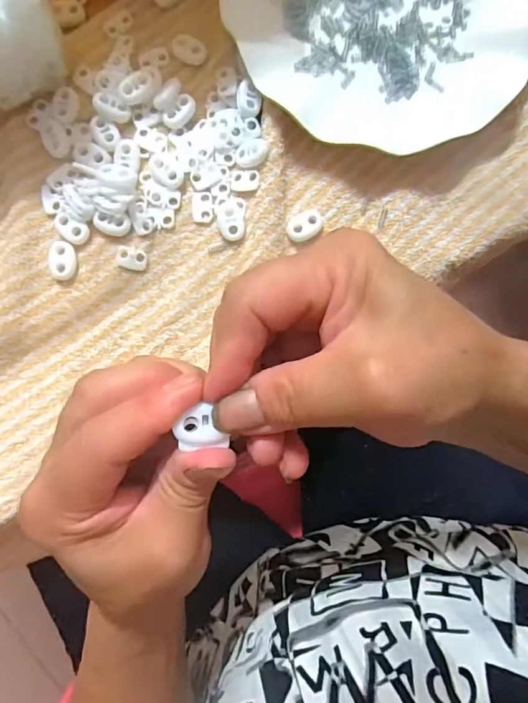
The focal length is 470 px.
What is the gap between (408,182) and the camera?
0.293m

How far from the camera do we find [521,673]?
159 millimetres

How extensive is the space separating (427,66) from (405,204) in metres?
0.087

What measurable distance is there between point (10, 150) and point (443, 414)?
29.0 cm

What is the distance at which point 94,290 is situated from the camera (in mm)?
286

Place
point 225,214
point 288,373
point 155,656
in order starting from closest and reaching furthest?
1. point 288,373
2. point 155,656
3. point 225,214

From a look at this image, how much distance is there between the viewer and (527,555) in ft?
0.906

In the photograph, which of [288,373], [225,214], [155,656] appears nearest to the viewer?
[288,373]

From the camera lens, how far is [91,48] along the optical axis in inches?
11.52

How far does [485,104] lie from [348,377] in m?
0.234

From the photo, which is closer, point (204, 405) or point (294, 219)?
point (204, 405)

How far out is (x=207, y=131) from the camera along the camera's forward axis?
28.8cm

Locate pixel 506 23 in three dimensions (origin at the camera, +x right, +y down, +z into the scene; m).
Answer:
(0.146, -0.198, 0.286)

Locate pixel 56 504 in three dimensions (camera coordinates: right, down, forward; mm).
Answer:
(-72, 54, 166)

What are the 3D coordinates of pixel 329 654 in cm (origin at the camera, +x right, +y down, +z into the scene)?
(2.7, 12.7, 19.8)

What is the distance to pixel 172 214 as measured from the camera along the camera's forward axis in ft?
0.940

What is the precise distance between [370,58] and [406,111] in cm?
4.2

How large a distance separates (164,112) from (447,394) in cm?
23.9

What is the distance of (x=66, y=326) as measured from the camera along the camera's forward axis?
0.284 metres

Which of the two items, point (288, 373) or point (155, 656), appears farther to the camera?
point (155, 656)

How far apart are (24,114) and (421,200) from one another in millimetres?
248

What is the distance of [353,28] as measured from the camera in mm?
293
